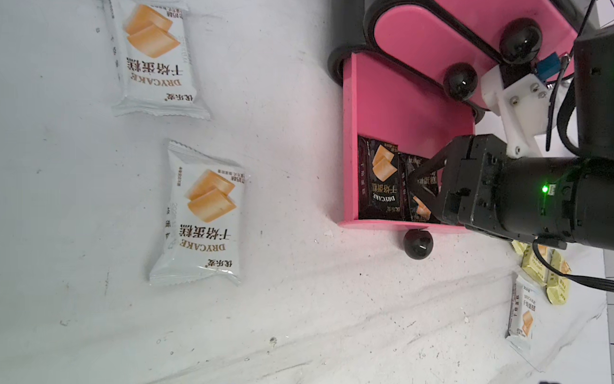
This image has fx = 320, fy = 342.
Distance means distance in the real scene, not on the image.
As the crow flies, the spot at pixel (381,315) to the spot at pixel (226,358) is 142 millimeters.
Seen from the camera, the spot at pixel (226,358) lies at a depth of 231 millimeters.
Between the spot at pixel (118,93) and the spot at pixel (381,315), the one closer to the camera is the spot at pixel (118,93).
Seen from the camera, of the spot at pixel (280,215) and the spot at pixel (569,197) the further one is the spot at pixel (280,215).
